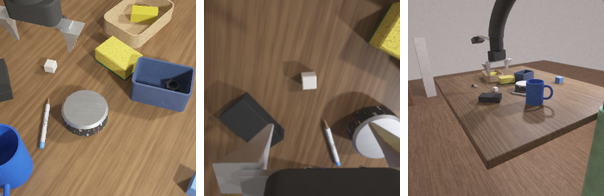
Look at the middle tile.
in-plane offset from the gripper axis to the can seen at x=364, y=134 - Right 8 cm, then down 6 cm
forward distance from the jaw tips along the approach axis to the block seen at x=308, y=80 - 7 cm
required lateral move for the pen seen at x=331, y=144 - Right
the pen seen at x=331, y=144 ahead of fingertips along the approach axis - 8 cm
